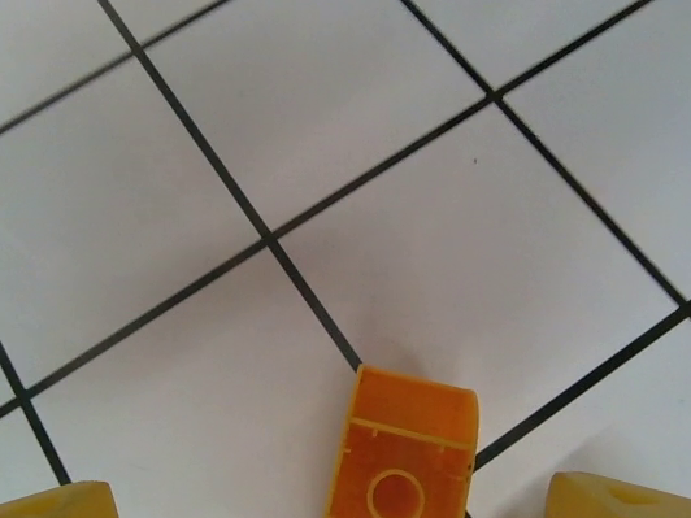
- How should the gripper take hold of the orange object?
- Gently, by its opposite sides
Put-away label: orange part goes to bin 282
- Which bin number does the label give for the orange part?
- Bin 282
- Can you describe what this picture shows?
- An orange plastic block with a ring on its face sits on white tiles, with yellow gripper tips at the bottom corners.
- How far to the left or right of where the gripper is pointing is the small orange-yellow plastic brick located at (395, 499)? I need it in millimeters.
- 16 millimetres right
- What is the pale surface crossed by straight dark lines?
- It is a tiled surface with dark grout.
